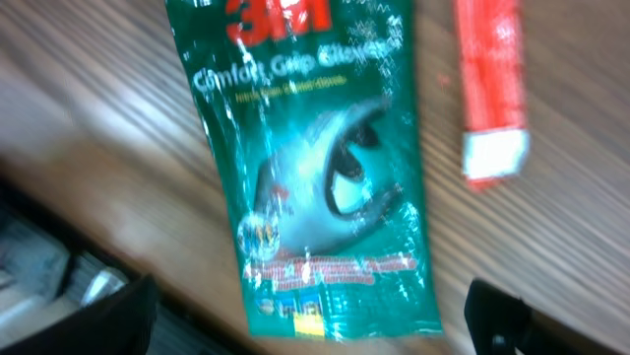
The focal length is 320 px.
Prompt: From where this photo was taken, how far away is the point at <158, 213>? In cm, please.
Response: 24.8cm

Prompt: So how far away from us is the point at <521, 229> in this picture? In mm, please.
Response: 195mm

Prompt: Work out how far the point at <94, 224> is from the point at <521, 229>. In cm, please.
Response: 31.9cm

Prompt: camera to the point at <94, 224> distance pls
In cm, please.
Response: 26.6cm

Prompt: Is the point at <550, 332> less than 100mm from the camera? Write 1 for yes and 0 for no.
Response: 1

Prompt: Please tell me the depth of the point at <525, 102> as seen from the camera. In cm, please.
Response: 17.5cm

